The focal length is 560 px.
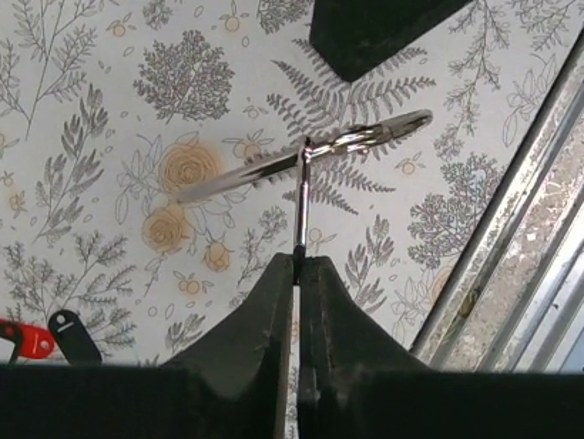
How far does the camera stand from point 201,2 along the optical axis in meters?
0.34

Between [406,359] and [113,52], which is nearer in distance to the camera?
[406,359]

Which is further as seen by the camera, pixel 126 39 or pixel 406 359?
pixel 126 39

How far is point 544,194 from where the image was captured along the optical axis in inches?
13.70

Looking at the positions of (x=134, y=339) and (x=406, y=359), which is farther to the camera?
(x=134, y=339)

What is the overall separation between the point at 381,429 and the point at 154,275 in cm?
35.1

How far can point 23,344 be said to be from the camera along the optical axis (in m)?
0.38

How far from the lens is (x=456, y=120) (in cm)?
34.4

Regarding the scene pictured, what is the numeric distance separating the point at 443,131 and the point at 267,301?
0.27 m

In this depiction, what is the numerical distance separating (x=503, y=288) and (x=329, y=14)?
0.30 meters

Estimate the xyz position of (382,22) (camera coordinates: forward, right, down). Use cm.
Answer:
(10.1, 1.7, -3.7)

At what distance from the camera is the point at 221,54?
0.35 metres

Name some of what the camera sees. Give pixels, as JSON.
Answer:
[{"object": "keyring", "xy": [319, 148]}]

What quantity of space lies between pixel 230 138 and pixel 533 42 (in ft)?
0.66

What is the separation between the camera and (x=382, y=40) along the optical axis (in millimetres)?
104

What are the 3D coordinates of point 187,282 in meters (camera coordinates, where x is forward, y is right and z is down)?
(0.368, -0.069, 0.041)

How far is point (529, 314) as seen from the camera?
1.179ft

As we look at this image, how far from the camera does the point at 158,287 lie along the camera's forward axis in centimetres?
37.0
